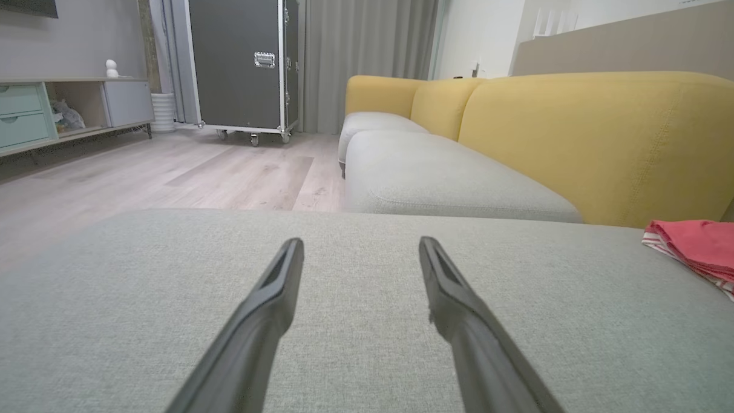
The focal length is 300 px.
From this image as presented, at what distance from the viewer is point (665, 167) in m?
0.631

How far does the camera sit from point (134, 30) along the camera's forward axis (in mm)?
2648

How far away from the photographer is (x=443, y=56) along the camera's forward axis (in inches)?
118.97

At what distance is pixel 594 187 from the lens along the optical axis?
0.749m

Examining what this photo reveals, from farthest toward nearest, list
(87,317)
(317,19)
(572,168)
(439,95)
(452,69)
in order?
1. (317,19)
2. (452,69)
3. (439,95)
4. (572,168)
5. (87,317)

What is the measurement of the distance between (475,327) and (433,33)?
390.9 cm

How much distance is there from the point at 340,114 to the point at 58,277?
3.487 meters

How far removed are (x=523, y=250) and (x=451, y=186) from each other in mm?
365

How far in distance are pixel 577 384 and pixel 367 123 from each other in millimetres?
1792

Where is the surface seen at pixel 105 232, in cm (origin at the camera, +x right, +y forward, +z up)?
(-33.8, 36.1, -3.3)

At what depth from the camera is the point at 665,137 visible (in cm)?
61.8

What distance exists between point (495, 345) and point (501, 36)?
7.482ft

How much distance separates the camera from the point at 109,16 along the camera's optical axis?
235.0 cm

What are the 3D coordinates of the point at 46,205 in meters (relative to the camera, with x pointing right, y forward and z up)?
(-1.391, 1.187, 0.008)

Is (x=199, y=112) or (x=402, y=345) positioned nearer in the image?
(x=402, y=345)

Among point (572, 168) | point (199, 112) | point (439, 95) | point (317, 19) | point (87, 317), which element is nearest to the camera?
point (87, 317)

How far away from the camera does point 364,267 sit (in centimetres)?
31.0

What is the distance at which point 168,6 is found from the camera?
115.72 inches

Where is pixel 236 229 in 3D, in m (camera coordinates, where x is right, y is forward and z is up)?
(-0.170, 0.379, -0.030)

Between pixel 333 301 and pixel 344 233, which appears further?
pixel 344 233

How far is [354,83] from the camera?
271.7cm

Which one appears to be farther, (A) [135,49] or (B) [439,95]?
(A) [135,49]

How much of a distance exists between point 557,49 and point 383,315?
1666mm
